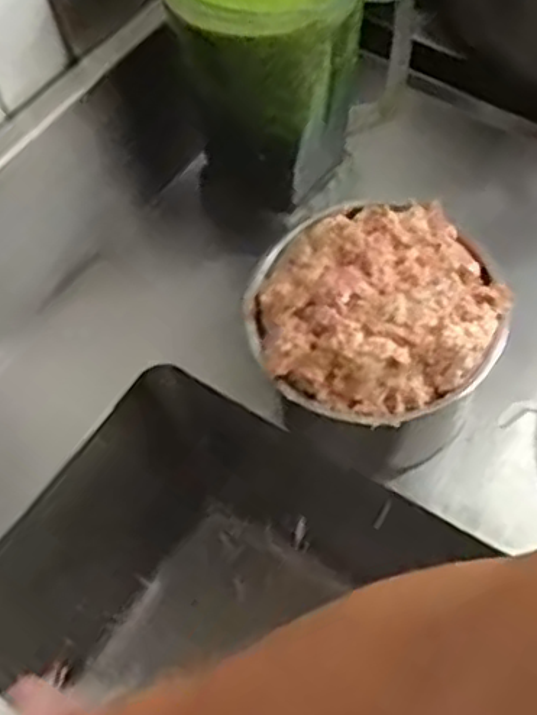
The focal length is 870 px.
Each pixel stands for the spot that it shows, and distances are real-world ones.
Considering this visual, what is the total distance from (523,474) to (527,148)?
0.337m

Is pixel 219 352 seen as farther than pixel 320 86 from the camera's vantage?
Yes

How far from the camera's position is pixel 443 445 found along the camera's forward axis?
0.673 meters

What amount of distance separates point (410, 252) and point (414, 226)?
0.028 m

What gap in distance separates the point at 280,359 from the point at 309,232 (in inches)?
3.60

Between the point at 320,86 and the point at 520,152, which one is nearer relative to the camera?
the point at 320,86

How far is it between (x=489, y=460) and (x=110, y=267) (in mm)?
410

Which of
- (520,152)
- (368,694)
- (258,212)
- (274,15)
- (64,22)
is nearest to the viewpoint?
(368,694)

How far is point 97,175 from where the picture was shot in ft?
2.720

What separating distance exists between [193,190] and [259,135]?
0.111 m

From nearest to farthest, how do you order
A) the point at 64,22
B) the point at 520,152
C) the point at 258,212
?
the point at 64,22 < the point at 258,212 < the point at 520,152

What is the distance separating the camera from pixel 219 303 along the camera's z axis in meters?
0.866

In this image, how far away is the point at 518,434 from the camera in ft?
2.230

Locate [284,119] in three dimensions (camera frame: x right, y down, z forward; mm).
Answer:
(11, -184, 662)

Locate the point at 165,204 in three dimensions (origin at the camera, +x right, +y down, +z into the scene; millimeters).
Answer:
(-96, -146, 836)

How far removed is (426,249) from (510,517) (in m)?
0.221

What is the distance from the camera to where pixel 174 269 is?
0.860 m

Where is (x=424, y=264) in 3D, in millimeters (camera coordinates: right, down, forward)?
(105, -63, 578)

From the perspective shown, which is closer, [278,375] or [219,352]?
[278,375]

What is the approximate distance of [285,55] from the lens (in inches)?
24.21

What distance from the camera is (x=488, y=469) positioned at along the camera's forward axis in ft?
2.201

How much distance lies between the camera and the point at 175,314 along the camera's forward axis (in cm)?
87.4

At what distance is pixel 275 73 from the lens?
630mm
